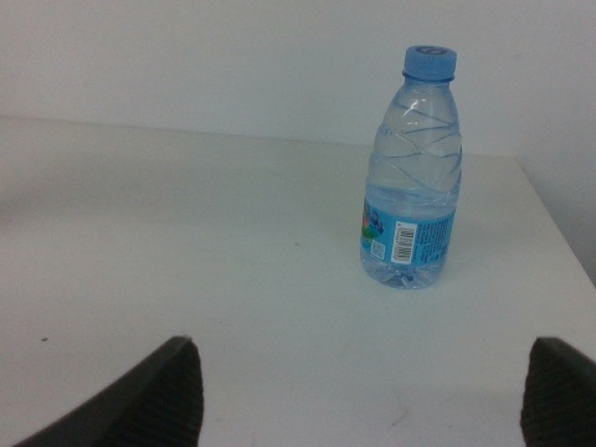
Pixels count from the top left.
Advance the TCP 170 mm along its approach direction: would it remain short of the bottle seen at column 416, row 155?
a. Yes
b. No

a

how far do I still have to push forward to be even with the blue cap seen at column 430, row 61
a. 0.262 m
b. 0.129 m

a

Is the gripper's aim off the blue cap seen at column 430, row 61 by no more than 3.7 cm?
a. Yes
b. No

b

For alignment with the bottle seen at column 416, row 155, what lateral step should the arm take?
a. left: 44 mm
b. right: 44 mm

b

